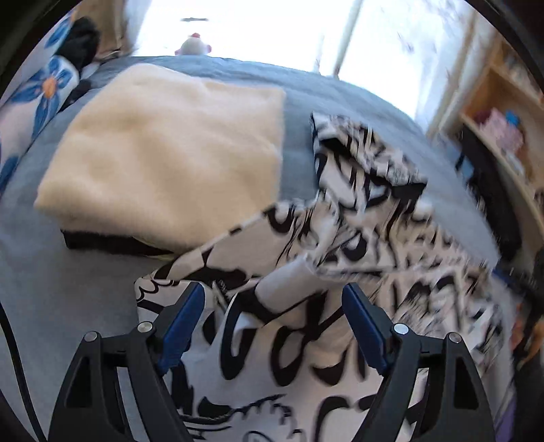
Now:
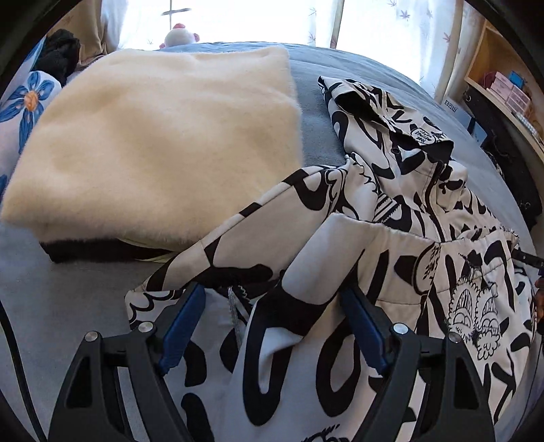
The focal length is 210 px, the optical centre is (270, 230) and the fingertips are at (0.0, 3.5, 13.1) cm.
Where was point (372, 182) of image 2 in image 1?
[335, 216]
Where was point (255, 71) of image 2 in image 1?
[254, 114]
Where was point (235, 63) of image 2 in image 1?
[240, 100]
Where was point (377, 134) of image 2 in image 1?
[351, 173]
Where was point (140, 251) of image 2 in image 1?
[149, 249]
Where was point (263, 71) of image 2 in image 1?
[261, 115]
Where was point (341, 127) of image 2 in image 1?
[320, 164]
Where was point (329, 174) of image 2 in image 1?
[295, 211]
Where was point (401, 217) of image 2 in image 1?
[356, 247]
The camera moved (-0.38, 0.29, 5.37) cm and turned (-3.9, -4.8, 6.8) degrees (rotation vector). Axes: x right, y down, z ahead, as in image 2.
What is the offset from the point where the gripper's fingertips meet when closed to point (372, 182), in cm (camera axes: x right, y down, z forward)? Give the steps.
Match in image 1: (335, 216)
Lens distortion: too large to triangulate
Estimated depth ≈ 19.2 cm
Right of the camera ≈ 10.4 cm
Down from the camera ≈ -4.9 cm
From the fingertips = (right, down, depth) − fingertips = (10.4, -4.9, 19.2) − (0.0, 3.5, 13.1) = (10.4, -8.4, 6.1) cm
If I closed now, would that point be between the fingertips? no
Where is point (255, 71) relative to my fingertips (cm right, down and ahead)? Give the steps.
Match in image 1: (254, 114)
Lens distortion: too large to triangulate
Estimated depth ≈ 15.9 cm
Right of the camera ≈ -1.5 cm
Down from the camera ≈ -15.3 cm
From the fingertips = (right, down, depth) − fingertips = (-1.5, -15.3, 15.9) − (0.0, 3.5, 13.1) = (-1.5, -18.8, 2.8) cm
If I closed now, would that point be between the fingertips? no
